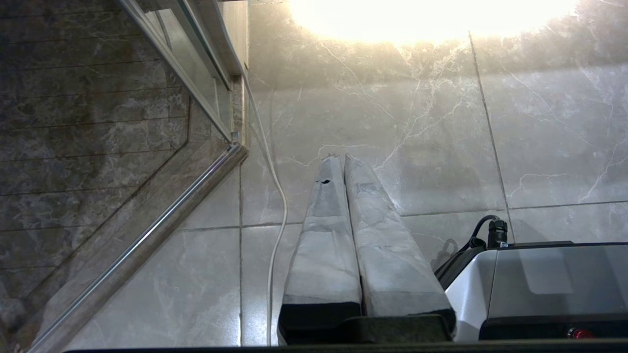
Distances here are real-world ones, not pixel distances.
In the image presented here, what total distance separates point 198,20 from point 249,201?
352 mm

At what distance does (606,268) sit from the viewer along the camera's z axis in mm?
412

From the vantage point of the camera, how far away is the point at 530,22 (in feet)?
2.60

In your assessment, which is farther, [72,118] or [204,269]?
[72,118]

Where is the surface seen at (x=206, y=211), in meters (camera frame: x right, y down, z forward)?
(-0.218, 0.056, 0.669)

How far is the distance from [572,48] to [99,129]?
1.14 meters

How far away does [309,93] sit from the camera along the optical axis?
75.9cm

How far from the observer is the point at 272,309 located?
24.36 inches

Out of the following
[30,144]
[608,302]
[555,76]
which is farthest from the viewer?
[555,76]

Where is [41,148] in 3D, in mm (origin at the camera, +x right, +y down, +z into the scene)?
(-578, -78, 687)

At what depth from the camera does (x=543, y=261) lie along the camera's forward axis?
41.5cm

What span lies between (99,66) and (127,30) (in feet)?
0.39

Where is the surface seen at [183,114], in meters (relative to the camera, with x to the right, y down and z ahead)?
(-0.287, -0.159, 0.718)

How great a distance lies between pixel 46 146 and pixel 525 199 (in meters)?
1.04

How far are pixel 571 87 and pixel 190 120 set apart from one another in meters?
0.90

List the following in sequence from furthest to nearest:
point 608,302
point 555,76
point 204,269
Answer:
point 555,76, point 204,269, point 608,302

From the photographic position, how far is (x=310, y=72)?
2.539ft

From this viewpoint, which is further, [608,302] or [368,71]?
[368,71]

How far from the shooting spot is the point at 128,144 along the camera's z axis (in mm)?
688

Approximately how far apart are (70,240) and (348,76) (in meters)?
0.70

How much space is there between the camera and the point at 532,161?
70.1 cm

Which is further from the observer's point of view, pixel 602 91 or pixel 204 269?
pixel 602 91

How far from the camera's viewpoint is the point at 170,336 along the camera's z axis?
60.0 cm
